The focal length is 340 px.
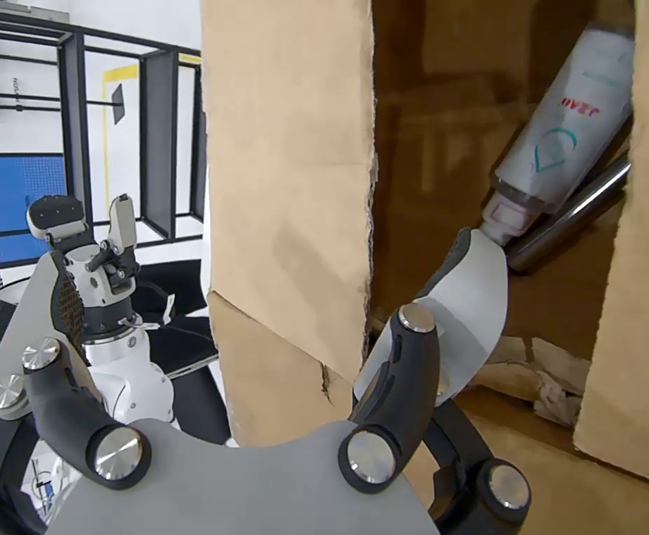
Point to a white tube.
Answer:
(569, 124)

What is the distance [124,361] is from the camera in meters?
0.33

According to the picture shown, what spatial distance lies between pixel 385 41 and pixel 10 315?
0.37m

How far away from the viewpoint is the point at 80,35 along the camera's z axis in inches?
33.73

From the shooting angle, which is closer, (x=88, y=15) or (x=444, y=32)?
(x=444, y=32)

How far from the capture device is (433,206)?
27.1 centimetres

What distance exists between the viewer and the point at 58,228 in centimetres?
30.8

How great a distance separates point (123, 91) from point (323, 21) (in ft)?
9.87

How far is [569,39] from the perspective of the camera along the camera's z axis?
0.19 m

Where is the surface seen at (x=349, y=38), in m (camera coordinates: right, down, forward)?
(0.010, -0.083, 0.115)

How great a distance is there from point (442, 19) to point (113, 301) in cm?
37.0

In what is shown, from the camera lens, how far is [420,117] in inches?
10.10

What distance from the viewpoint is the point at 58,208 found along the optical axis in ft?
1.02

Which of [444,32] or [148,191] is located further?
[148,191]

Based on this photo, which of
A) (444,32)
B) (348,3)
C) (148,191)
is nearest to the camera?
(348,3)

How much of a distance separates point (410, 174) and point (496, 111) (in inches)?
2.85

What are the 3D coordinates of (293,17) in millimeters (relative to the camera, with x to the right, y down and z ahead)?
(-12, -104, 128)

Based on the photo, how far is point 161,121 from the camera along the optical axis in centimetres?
127.4

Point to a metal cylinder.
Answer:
(576, 206)
